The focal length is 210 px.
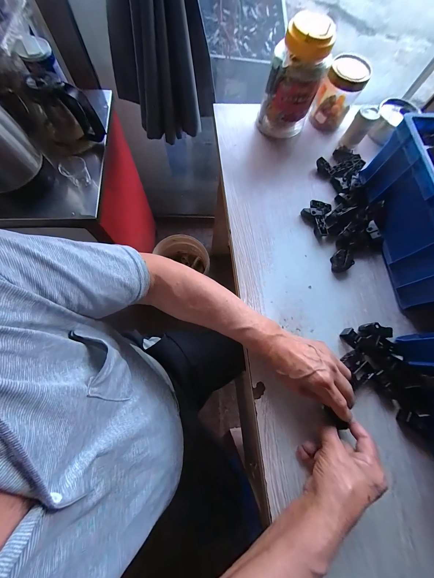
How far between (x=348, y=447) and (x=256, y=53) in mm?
1373

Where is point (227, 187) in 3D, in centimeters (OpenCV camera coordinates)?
(2.2, -22.1, 45.2)

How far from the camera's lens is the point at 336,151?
1.609 feet

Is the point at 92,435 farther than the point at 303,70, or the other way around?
the point at 303,70

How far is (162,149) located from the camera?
2.636ft

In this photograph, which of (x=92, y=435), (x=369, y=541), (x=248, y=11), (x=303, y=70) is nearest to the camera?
(x=92, y=435)

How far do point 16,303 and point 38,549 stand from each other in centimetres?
18.0

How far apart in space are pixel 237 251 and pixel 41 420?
36.0cm

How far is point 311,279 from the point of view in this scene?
40.6 cm

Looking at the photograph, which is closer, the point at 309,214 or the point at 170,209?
the point at 309,214

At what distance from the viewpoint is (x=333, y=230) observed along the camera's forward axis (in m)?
0.42

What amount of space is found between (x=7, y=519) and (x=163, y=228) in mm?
1225

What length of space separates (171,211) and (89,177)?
2.449 ft

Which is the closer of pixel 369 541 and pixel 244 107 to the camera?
pixel 369 541

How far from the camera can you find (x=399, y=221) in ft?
1.28

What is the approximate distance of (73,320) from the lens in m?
0.24

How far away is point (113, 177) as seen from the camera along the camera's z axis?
812mm

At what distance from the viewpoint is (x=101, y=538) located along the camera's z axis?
0.20 m

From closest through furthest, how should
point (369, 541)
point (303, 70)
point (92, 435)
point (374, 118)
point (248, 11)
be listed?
point (92, 435) < point (369, 541) < point (303, 70) < point (374, 118) < point (248, 11)

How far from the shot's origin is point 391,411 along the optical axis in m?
0.34

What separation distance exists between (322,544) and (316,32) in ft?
2.40

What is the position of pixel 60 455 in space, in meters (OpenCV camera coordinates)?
(-0.133, 0.141, 0.177)

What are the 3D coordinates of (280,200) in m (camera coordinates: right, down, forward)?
(0.137, -0.193, 0.452)
